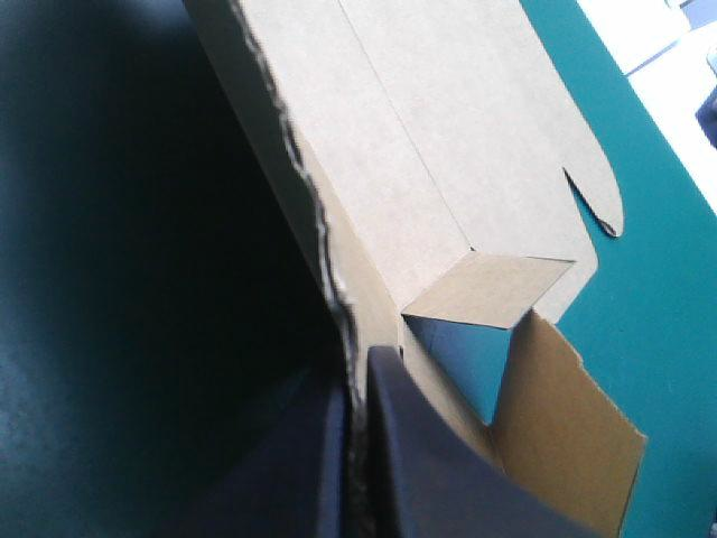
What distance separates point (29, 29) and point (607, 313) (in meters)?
0.495

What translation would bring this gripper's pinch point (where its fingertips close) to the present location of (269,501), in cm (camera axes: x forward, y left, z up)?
(-5.5, 1.1, 0.1)

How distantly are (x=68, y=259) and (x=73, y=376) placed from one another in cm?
5.8

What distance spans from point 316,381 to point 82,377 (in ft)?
0.685

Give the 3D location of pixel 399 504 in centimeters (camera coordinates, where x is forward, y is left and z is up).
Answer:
(6.4, -0.5, -3.0)

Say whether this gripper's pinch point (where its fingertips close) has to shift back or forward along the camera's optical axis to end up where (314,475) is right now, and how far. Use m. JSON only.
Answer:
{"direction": "back", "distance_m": 0.049}

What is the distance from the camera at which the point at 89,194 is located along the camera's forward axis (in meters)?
0.295

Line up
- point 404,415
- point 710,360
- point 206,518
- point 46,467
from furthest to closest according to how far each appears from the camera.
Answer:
point 710,360, point 46,467, point 404,415, point 206,518

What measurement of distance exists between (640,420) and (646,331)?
0.309ft

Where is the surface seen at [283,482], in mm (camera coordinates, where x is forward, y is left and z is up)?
(69, 9, -30)

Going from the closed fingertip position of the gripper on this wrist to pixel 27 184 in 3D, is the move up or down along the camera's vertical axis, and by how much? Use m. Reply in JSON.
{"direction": "up", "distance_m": 0.060}

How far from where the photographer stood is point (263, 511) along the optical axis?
62 millimetres

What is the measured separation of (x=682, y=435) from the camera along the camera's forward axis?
1.685 feet

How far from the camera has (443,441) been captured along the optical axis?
80 millimetres

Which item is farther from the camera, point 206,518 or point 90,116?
point 90,116

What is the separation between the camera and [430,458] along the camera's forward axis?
0.075 m

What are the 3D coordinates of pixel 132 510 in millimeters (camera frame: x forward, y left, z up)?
(256, 101, -123)

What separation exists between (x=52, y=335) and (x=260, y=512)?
241mm

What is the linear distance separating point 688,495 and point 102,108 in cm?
55.5

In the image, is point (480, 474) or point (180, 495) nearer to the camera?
point (480, 474)

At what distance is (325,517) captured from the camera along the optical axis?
6.1 centimetres

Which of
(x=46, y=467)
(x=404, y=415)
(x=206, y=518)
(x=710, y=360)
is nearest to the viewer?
(x=206, y=518)

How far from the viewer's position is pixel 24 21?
1.013ft

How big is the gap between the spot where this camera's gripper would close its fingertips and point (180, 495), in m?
0.194

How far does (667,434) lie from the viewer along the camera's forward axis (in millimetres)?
501

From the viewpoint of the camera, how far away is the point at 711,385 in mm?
572

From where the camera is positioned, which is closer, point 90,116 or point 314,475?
point 314,475
